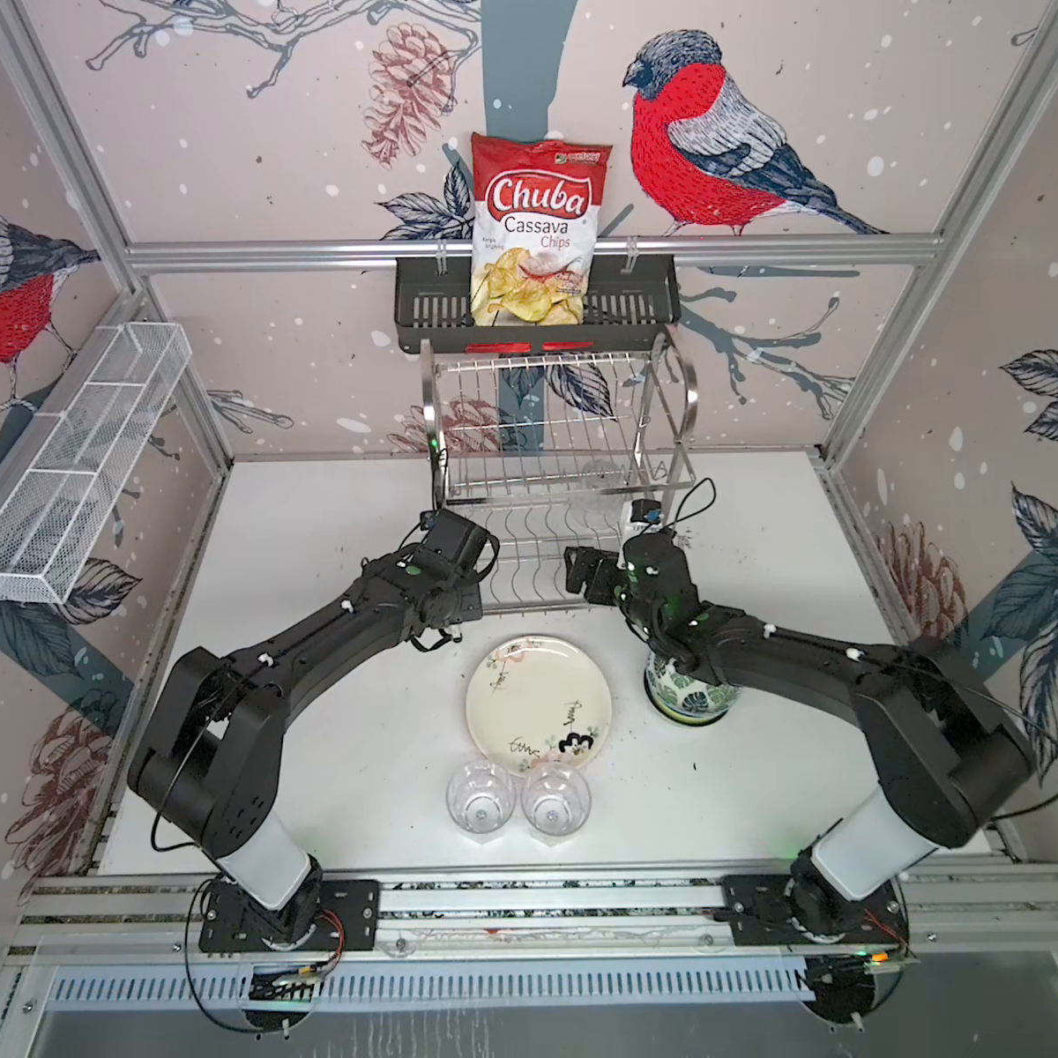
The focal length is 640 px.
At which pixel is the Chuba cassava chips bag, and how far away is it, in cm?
(537, 206), 84.1 cm
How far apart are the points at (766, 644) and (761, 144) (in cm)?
68.5
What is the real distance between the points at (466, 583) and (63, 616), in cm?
53.3
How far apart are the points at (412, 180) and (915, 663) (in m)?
0.837
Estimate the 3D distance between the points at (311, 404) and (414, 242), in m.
0.362
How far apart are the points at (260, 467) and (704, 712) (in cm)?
90.8
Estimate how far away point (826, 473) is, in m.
1.246
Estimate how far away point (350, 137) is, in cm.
86.5
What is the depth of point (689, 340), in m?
1.088
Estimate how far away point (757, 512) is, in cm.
116.8
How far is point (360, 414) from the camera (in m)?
1.216
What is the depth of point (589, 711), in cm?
87.6
